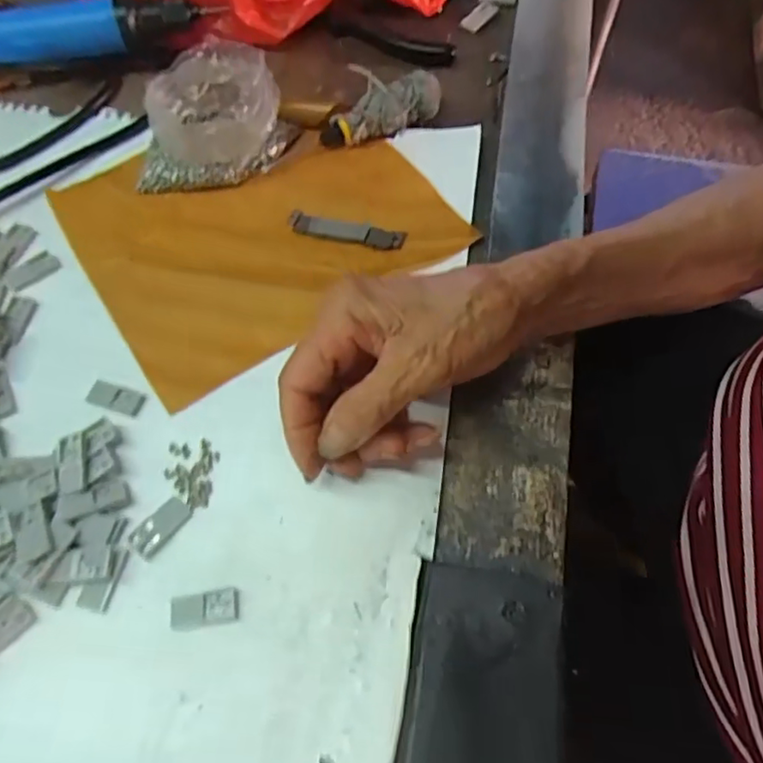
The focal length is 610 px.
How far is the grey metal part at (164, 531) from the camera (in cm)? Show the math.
Endpoints: (185, 502), (135, 552)
Real size ≈ 3.2 cm
Size in pixels = √((185 - 135)² + (552 - 502)²) = 71 px
Distance from the camera = focal length × real size / size in pixels = 610 × 3.2 / 71 = 27.5 cm
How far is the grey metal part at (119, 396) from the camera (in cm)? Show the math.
Endpoints: (90, 389), (142, 406)
Real size ≈ 2.8 cm
Size in pixels = √((142 - 90)² + (406 - 389)²) = 55 px
Distance from the camera = focal length × real size / size in pixels = 610 × 2.8 / 55 = 31.1 cm
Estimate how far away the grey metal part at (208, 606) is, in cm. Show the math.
Endpoints: (170, 615), (238, 603)
Real size ≈ 2.9 cm
Size in pixels = √((238 - 170)² + (615 - 603)²) = 69 px
Distance from the camera = focal length × real size / size in pixels = 610 × 2.9 / 69 = 25.6 cm
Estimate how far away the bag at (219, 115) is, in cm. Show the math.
Endpoints: (149, 125), (297, 126)
Real size ≈ 8.9 cm
Size in pixels = √((297 - 149)² + (126 - 125)²) = 148 px
Distance from the camera = focal length × real size / size in pixels = 610 × 8.9 / 148 = 36.7 cm
